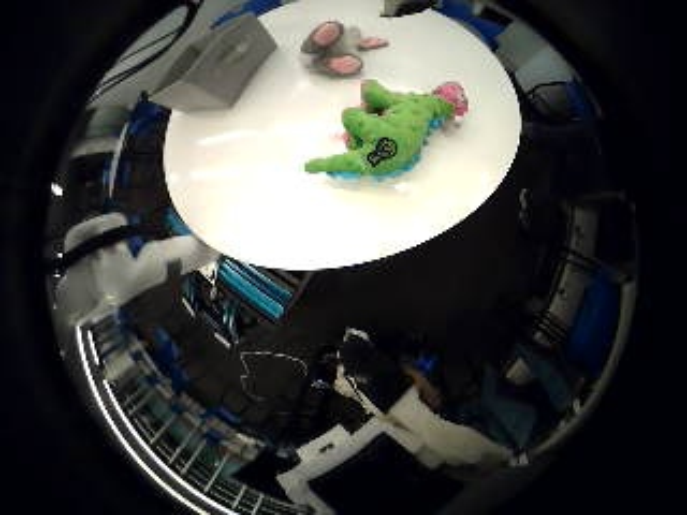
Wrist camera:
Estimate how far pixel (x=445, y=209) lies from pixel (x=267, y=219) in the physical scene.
approx. 31.9 cm
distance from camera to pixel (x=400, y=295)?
approx. 104.6 cm
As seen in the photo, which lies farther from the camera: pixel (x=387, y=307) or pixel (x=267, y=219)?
pixel (x=387, y=307)
